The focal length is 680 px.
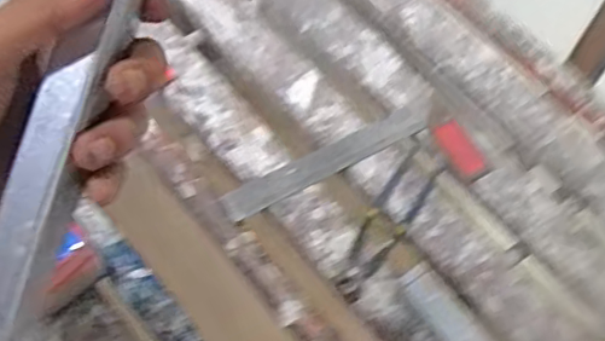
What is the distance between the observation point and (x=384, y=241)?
30.12 inches

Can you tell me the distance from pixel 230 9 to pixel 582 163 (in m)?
0.496

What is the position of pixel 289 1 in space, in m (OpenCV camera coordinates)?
(-0.018, -0.230, 0.932)

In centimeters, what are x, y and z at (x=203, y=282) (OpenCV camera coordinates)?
(-27.9, 31.5, 194.1)

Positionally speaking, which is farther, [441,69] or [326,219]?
[441,69]

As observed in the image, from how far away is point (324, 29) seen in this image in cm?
91.2

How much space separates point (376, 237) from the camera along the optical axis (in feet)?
2.509

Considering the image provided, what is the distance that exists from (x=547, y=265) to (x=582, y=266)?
0.040 m

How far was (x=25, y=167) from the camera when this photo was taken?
26.2 centimetres

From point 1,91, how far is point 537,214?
678 millimetres

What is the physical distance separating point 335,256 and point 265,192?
0.361ft

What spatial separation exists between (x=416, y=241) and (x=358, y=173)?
0.107 metres

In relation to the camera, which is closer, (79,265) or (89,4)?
(89,4)

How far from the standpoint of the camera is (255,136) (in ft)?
2.709

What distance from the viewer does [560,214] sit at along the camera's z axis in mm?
805

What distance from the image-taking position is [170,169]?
0.809 m

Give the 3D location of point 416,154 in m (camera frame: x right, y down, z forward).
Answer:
(0.139, -0.020, 0.831)

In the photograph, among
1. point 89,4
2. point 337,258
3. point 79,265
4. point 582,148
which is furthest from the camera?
point 582,148

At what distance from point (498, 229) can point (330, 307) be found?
0.221 meters

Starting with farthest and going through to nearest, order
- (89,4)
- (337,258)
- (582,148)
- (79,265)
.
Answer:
1. (582,148)
2. (337,258)
3. (79,265)
4. (89,4)

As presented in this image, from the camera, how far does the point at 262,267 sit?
0.761 metres

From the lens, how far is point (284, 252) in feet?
2.517

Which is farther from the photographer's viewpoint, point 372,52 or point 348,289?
point 372,52
